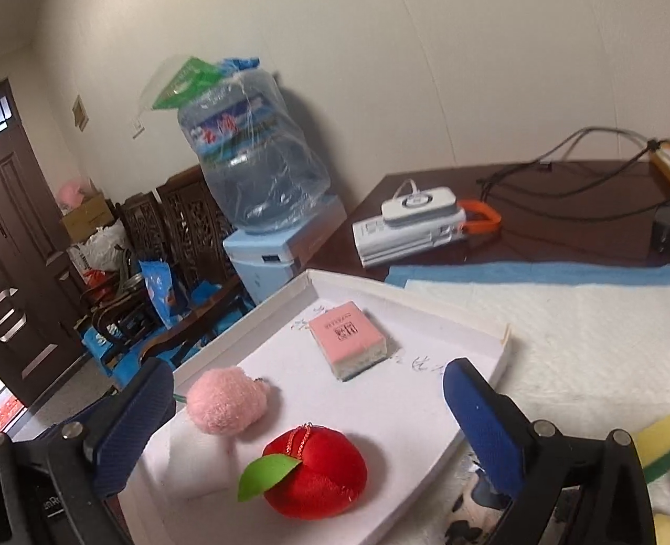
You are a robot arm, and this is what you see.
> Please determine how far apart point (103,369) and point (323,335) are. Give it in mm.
1543 millimetres.
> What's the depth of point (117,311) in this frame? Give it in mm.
1202 millimetres.
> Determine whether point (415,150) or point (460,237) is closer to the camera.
Point (460,237).
